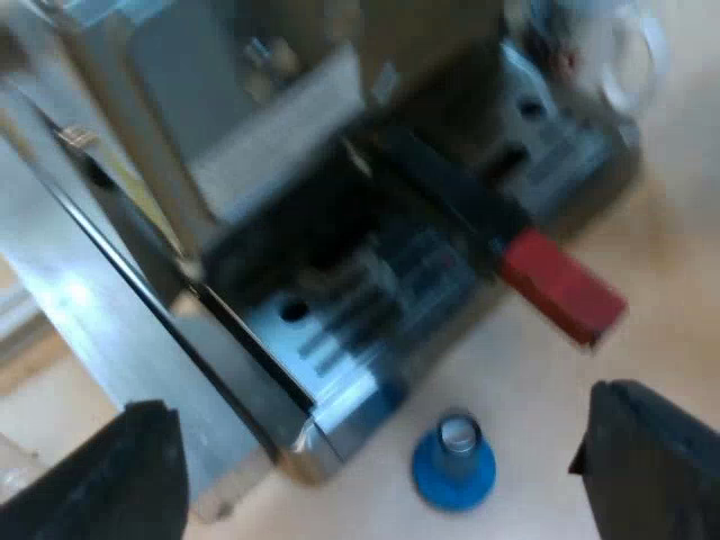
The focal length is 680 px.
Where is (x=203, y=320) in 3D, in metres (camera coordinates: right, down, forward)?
(-0.103, 0.020, 0.422)

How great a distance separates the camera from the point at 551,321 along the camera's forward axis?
0.26 meters

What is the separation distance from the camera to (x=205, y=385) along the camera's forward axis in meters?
0.40

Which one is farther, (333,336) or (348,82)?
(333,336)

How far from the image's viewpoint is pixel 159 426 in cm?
9.7

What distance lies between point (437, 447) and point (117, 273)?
23.6cm

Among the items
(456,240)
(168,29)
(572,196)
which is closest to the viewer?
(168,29)

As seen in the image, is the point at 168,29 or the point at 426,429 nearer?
the point at 168,29

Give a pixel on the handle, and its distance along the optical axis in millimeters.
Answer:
(484,225), 269 millimeters

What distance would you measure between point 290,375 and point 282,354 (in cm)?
1.4

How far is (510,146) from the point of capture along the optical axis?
0.47 m

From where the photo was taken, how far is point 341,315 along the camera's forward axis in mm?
414

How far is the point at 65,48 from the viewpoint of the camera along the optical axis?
16.1 cm

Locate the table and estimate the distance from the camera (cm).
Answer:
[529,381], 44.7 cm

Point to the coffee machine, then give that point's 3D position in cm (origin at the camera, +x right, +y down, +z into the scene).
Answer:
(135, 304), at (-14.8, 1.1, 43.4)

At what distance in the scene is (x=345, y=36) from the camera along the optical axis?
0.723 feet

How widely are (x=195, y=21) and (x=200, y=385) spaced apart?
26.7 centimetres

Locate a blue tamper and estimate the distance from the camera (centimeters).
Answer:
(453, 462), 36.7 centimeters

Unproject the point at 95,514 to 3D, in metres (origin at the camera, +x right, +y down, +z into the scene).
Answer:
(-0.031, 0.026, 0.078)

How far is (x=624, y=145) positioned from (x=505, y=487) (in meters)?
0.24

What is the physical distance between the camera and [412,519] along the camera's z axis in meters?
0.41
